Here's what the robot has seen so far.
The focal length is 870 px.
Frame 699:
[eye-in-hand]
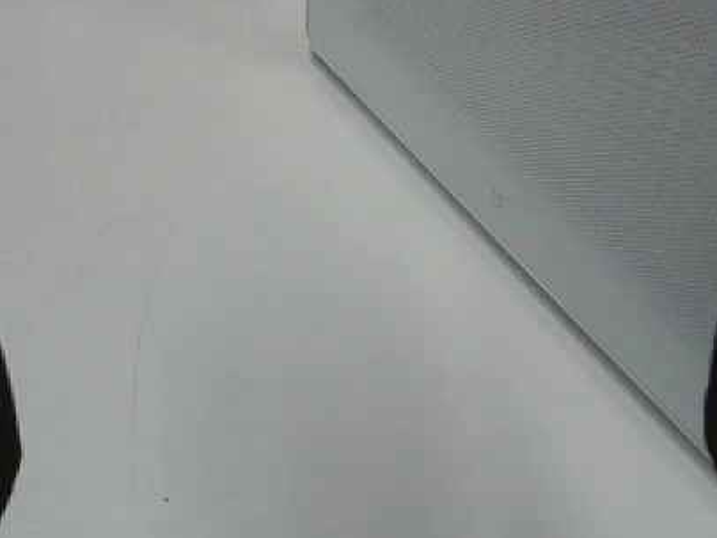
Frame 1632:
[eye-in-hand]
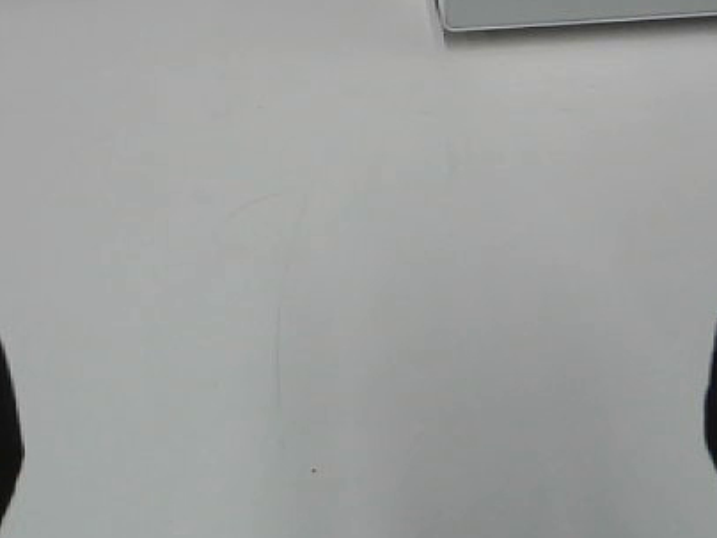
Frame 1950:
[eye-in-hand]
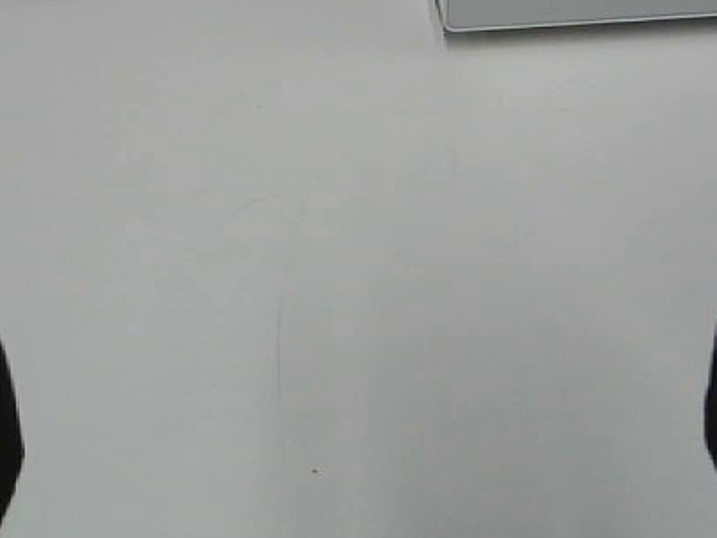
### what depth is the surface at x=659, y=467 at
It's roughly 37.7 cm from the lens.

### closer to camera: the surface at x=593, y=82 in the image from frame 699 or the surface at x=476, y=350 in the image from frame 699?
Pretty sure it's the surface at x=593, y=82 in the image from frame 699.

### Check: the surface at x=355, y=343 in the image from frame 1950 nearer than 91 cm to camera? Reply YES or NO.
YES

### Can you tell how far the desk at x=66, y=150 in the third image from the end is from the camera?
Its depth is about 48.7 cm.

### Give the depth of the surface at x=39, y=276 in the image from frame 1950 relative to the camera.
It's about 45.2 cm away.

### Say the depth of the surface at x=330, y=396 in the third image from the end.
40.8 cm.

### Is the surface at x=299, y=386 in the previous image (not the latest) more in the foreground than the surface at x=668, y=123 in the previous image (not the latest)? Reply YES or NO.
YES

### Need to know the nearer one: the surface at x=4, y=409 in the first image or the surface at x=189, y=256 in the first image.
The surface at x=4, y=409 in the first image, it seems.

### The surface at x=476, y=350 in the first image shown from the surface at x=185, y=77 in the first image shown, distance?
Best guess: 24.6 cm.

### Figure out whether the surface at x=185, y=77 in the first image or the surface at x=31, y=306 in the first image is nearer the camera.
Looks like the surface at x=31, y=306 in the first image.

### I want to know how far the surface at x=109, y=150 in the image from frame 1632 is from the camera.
Roughly 49.9 cm from the viewpoint.

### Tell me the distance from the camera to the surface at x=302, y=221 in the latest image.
Looks like 46.2 cm.

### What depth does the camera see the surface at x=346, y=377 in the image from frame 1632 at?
I'd estimate 40.9 cm.

